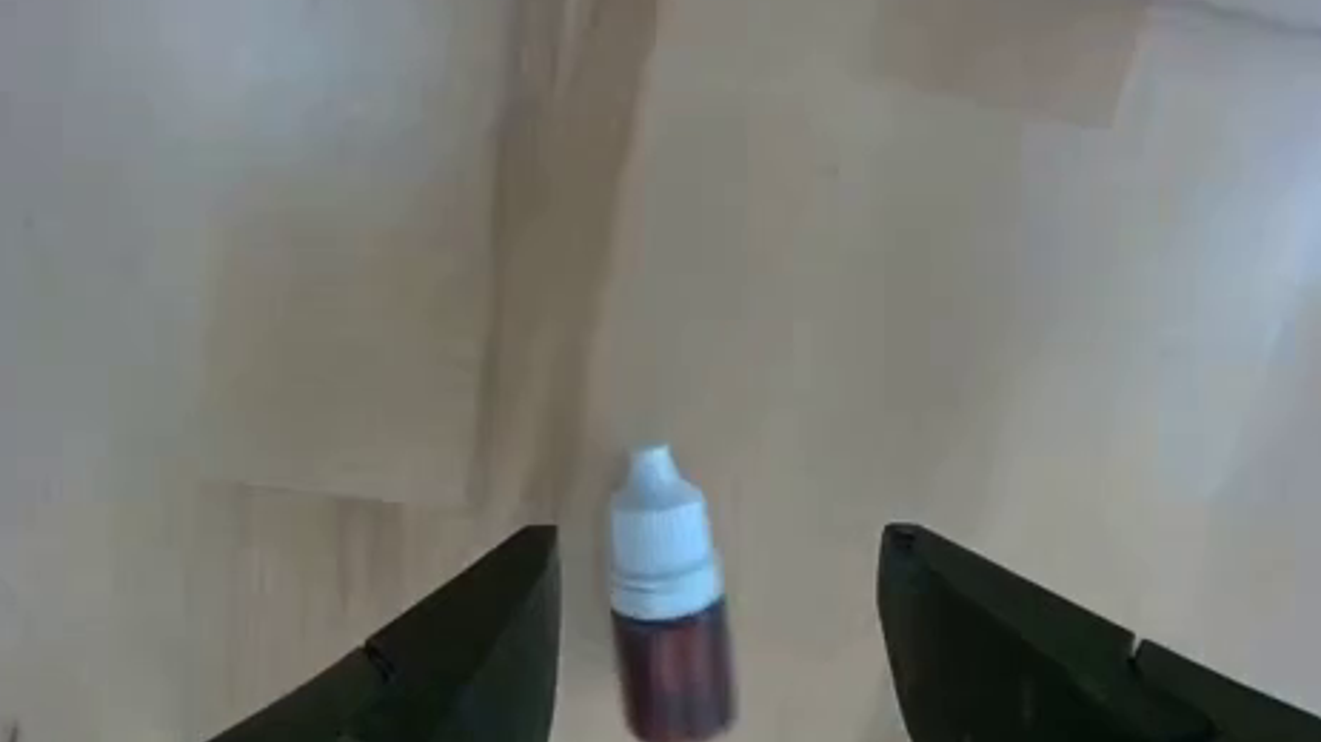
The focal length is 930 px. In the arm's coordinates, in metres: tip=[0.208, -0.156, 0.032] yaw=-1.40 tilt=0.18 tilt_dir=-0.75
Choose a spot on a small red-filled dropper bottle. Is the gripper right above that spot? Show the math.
Small red-filled dropper bottle: at (666, 560)
Where the gripper would land: (686, 482)
Offset right in the image ≈ -0.004 m
Offset up in the image ≈ -0.011 m
Image right, in the arm's axes = (cos(yaw), sin(yaw)) = (cos(-1.40), sin(-1.40)) = (0.170, -0.985)
Image up, in the arm's axes = (-sin(yaw), cos(yaw)) = (0.985, 0.170)
Move = offset right × image right + offset up × image up = -0.004 × (0.170, -0.985) + (-0.011) × (0.985, 0.170) = (-0.012, 0.002) m
Goal = tip + move = (0.208, -0.156) + (-0.012, 0.002) = (0.196, -0.154) m
Distance to move = √((-0.012)² + 0.002²) = 0.012 m
Lined up (within 0.02 m)? 0.012 < 0.02, so yes
